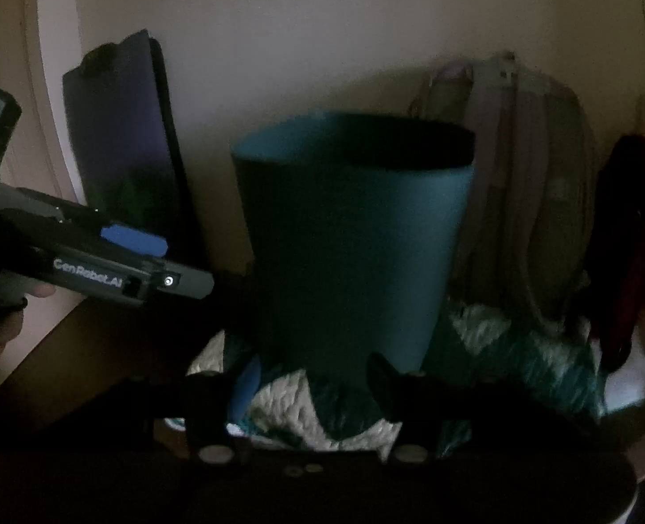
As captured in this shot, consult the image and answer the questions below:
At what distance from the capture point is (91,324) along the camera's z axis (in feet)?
3.524

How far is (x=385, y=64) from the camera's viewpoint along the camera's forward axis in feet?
1.865

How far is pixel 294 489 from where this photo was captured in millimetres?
45

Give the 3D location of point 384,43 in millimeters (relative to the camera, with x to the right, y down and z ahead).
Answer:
(125, -434, 542)

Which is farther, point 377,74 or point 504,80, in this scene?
point 377,74

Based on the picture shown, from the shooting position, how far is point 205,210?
1.028 meters

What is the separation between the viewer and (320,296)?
29.9cm

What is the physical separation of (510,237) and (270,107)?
598mm

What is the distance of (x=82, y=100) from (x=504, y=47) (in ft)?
3.940

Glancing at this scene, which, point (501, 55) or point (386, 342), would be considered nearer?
point (386, 342)

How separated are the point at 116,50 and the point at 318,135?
2.514 feet

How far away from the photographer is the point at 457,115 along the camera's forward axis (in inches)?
18.71

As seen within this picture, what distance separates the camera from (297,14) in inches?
22.19

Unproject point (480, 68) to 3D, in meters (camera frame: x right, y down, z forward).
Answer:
(0.269, -0.332, 0.446)

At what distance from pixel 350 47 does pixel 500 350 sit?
2.039 ft

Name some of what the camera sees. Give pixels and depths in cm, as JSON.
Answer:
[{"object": "dark flat panel", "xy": [123, 158], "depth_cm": 87.0}, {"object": "grey-lilac backpack", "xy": [522, 193], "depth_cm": 42.5}]

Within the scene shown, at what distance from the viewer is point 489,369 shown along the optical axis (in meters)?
0.413

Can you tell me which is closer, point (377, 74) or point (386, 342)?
point (386, 342)
